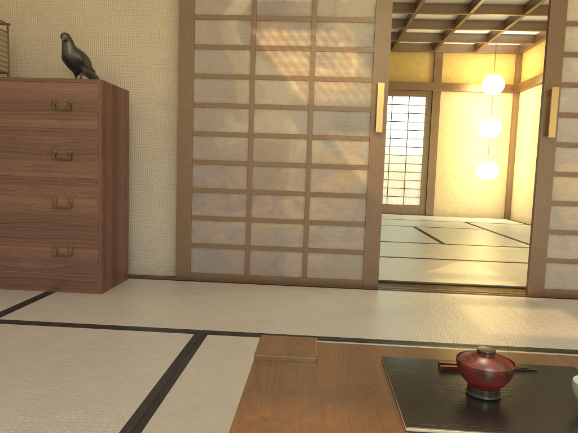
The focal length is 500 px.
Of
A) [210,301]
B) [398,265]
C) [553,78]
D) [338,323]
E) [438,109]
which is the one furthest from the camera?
[438,109]

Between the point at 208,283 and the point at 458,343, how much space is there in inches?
62.4

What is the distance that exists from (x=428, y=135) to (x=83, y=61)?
23.3 feet

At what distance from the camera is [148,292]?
2904 millimetres

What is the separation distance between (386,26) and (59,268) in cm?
240

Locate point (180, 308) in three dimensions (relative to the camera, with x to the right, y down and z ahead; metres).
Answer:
(-0.57, 0.48, 2.60)

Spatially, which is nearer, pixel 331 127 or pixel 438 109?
pixel 331 127

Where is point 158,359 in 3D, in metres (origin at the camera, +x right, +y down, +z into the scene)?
(-0.50, 0.54, 1.91)

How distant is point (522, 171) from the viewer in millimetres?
8479

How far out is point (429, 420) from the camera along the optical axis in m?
0.80

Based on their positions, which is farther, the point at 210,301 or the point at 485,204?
the point at 485,204

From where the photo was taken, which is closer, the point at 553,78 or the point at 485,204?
the point at 553,78

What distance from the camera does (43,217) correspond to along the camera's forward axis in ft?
9.20

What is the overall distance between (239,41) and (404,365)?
2.59 metres

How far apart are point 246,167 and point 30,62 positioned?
162 cm

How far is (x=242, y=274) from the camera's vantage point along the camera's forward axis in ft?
10.7

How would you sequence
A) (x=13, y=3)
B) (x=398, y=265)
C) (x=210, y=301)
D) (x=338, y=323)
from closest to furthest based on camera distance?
(x=338, y=323)
(x=210, y=301)
(x=13, y=3)
(x=398, y=265)

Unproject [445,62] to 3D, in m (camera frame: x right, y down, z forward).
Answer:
(2.77, -2.73, 8.85)

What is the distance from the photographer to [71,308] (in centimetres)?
253

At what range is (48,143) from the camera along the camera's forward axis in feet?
9.07

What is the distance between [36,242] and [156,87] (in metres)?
1.23

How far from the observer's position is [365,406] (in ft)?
2.78

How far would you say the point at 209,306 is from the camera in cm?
265
